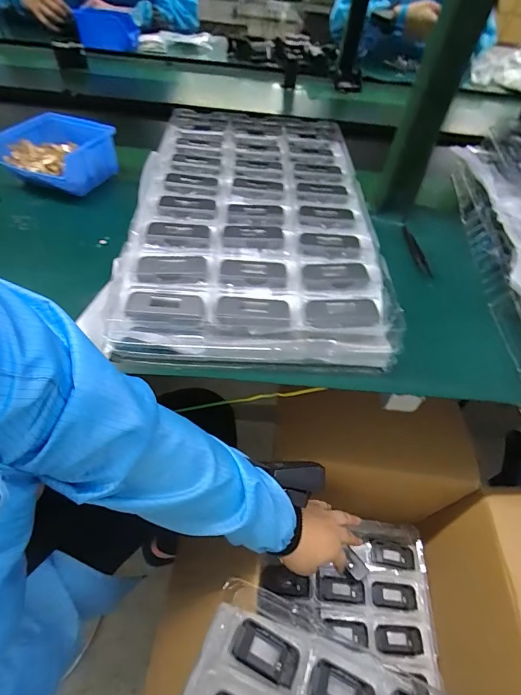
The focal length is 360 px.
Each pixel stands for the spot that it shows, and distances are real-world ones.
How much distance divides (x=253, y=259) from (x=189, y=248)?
7.6 centimetres

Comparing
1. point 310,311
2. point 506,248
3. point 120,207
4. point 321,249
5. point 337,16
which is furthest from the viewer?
point 337,16

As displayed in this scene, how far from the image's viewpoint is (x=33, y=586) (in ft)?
1.198

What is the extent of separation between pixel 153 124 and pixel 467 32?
2.029 ft

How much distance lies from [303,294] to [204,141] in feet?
1.223

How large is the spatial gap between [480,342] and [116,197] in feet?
1.791

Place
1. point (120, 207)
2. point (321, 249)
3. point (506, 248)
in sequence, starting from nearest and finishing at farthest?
1. point (321, 249)
2. point (506, 248)
3. point (120, 207)

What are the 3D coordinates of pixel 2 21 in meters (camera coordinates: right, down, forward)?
(-1.025, -1.294, 1.461)

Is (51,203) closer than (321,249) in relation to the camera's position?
No

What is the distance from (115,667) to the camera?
758 mm

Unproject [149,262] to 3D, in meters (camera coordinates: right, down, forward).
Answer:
(-0.124, -0.095, 0.409)

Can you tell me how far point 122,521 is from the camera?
0.437m

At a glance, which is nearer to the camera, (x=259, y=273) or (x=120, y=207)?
(x=259, y=273)

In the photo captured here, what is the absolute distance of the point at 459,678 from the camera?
1.820 ft

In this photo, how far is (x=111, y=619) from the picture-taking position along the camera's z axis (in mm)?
801

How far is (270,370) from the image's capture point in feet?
1.255

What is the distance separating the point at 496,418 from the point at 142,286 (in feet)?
3.610

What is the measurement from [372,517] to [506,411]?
658mm

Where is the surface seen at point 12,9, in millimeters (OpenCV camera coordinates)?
(-928, -1265, 1378)

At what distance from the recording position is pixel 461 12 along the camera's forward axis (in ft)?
1.182

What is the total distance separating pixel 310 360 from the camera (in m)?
0.373

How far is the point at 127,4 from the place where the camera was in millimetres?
1056

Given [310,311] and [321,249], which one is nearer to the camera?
[310,311]
